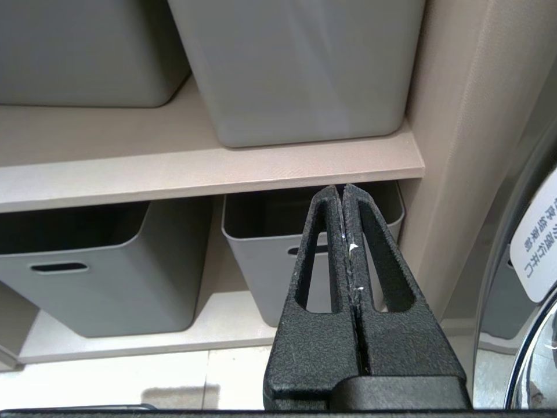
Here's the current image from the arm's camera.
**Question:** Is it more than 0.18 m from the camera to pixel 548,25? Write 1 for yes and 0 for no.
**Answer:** 1

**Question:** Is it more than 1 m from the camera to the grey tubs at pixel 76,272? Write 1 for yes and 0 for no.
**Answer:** 0

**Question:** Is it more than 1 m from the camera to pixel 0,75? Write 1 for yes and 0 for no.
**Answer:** 0

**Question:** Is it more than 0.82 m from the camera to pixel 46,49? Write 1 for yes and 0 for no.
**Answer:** 0

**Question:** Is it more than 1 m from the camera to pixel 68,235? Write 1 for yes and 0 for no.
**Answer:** 0

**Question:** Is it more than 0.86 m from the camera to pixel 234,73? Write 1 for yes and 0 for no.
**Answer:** 0

